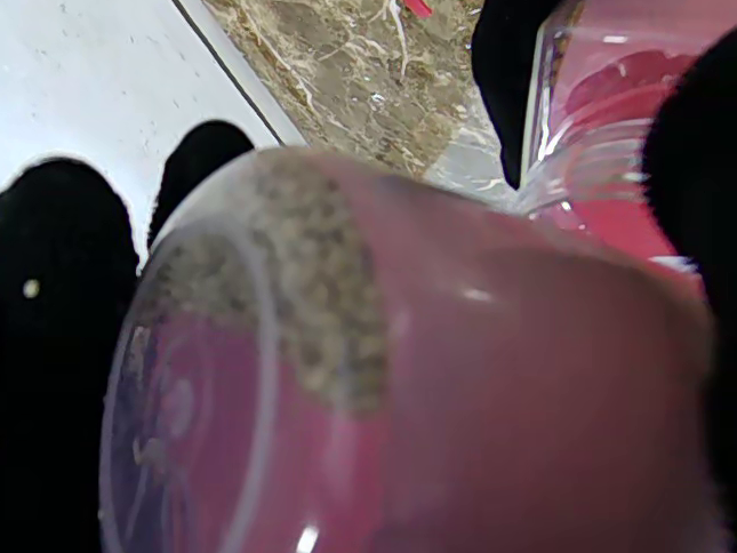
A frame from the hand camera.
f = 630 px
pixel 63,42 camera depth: 46.0 cm
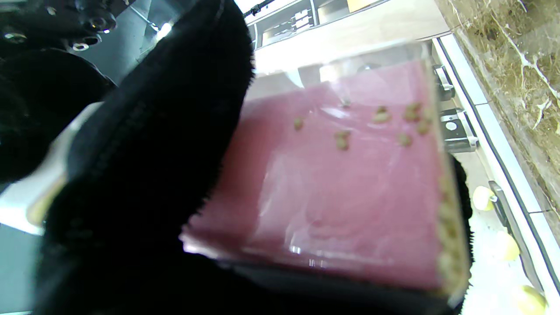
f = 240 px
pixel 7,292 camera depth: 139.5 cm
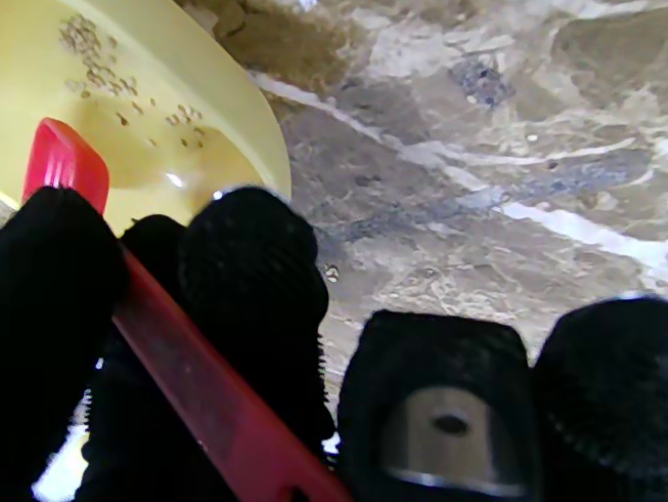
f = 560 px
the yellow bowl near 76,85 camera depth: 14.7 cm
